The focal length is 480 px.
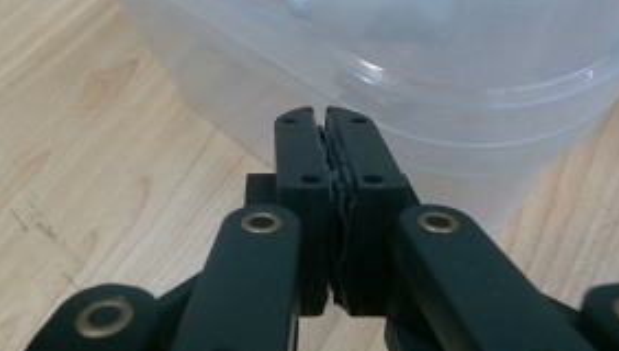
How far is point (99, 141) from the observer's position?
0.763 ft

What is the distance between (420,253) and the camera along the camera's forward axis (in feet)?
0.231

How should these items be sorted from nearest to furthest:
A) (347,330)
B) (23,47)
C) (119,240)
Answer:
1. (347,330)
2. (119,240)
3. (23,47)

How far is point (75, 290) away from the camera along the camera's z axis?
0.648 feet

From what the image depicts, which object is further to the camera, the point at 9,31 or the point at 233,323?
the point at 9,31

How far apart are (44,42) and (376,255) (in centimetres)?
27.0

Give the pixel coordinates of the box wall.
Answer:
(389,25)

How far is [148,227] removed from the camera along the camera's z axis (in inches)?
8.14

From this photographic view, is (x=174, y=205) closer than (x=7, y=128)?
Yes

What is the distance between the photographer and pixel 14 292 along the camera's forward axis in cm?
20.1

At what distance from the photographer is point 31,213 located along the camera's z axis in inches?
8.61

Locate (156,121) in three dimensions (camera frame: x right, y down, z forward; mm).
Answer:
(-77, -27, 233)

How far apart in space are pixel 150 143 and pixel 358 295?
16.7cm

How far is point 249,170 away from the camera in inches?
8.38

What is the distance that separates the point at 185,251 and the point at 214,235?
1.3 cm

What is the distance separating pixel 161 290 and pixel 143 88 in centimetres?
11.0

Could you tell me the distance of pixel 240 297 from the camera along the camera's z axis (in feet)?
0.199

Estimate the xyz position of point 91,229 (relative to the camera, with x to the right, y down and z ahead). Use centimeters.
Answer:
(-9.9, 2.4, 21.0)
